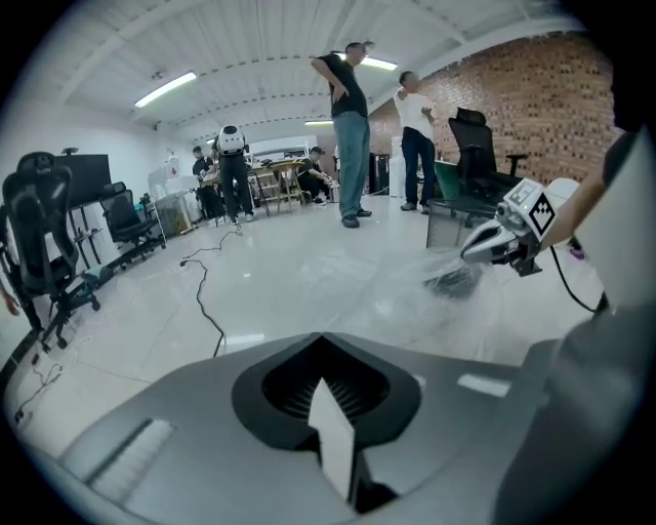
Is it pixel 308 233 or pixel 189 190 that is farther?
pixel 189 190

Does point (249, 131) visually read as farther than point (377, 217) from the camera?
Yes

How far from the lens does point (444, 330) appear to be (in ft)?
1.014

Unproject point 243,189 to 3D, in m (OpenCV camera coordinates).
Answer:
(-1.127, -1.004, 1.924)

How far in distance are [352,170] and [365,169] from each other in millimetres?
277

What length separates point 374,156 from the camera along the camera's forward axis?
3581 mm

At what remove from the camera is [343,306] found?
0.446 meters

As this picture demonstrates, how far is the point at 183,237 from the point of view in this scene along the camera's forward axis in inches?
80.76

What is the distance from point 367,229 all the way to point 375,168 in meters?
3.598

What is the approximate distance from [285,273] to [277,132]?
19.869 ft

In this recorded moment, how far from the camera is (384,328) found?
0.353 m

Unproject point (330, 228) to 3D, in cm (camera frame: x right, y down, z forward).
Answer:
(5.4, -25.8, 121.5)

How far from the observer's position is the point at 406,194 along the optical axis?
5.305ft

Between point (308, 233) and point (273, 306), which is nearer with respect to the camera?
point (273, 306)

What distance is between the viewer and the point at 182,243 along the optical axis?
1612mm

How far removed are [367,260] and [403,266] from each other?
0.156 meters

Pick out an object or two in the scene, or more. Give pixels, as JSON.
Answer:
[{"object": "film", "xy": [410, 287]}, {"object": "bag", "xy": [455, 281]}]

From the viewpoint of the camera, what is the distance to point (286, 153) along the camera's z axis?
4.821 metres
